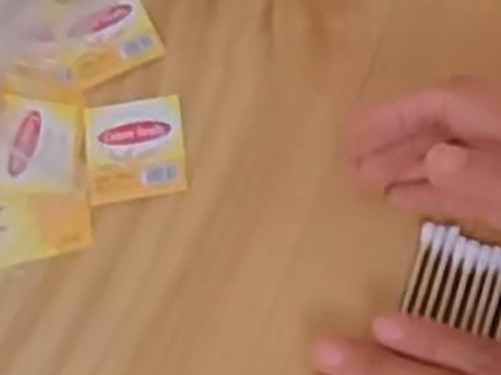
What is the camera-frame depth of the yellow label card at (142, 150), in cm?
40.1
